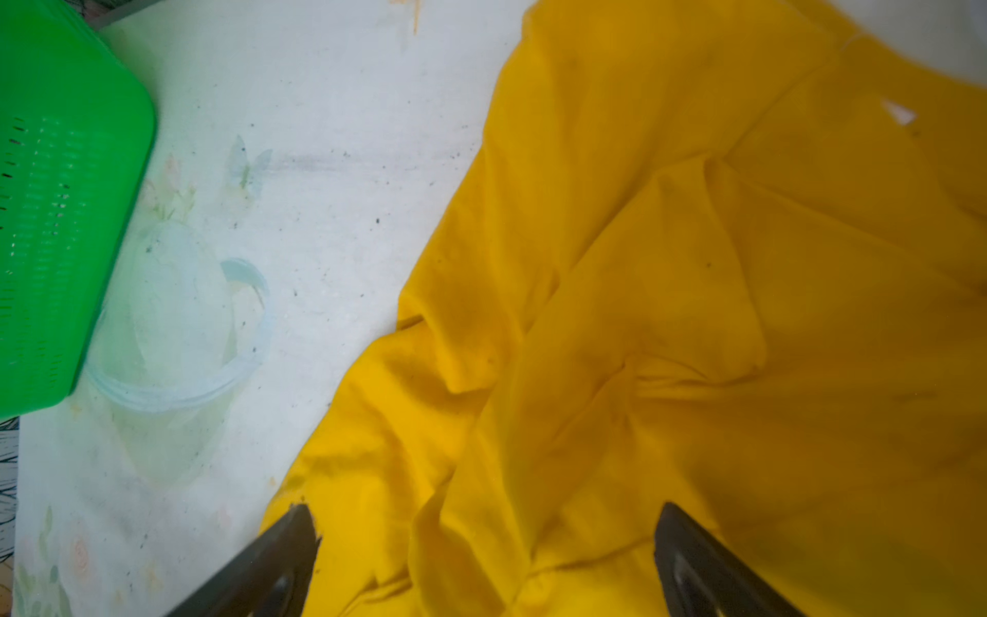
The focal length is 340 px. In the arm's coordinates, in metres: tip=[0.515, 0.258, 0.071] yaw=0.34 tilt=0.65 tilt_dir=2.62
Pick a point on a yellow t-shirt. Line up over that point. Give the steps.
Yellow t-shirt: pixel (694, 303)
Spot straight below the gripper: (513, 486)
Gap right in the image ≈ 0.055 m
Gap up in the image ≈ 0.057 m
Image right, in the arm's axes = (cos(yaw), sin(yaw)) = (cos(0.34), sin(0.34)) = (0.943, 0.333)
Image up, in the arm's axes = (-sin(yaw), cos(yaw)) = (-0.333, 0.943)
Move = gap right × image right + gap up × image up = 0.055 × (0.943, 0.333) + 0.057 × (-0.333, 0.943) = (0.033, 0.072) m
Target = tip + move = (0.515, 0.258) + (0.033, 0.072) = (0.548, 0.330) m
Distance to move = √(0.033² + 0.072²) = 0.079 m
Lined up to begin with (within 0.02 m)? 0.079 ≥ 0.02, so no
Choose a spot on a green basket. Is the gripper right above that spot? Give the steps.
Green basket: pixel (77, 110)
Spot straight below the gripper: (513, 486)
Gap right in the image ≈ -0.297 m
Gap up in the image ≈ 0.188 m
Image right, in the arm's axes = (cos(yaw), sin(yaw)) = (cos(0.34), sin(0.34)) = (0.943, 0.333)
Image up, in the arm's axes = (-sin(yaw), cos(yaw)) = (-0.333, 0.943)
Move = gap right × image right + gap up × image up = -0.297 × (0.943, 0.333) + 0.188 × (-0.333, 0.943) = (-0.343, 0.078) m
Target = tip + move = (0.515, 0.258) + (-0.343, 0.078) = (0.172, 0.336) m
Distance to move = √((-0.343)² + 0.078²) = 0.352 m
Lined up (within 0.02 m)? 0.352 ≥ 0.02, so no
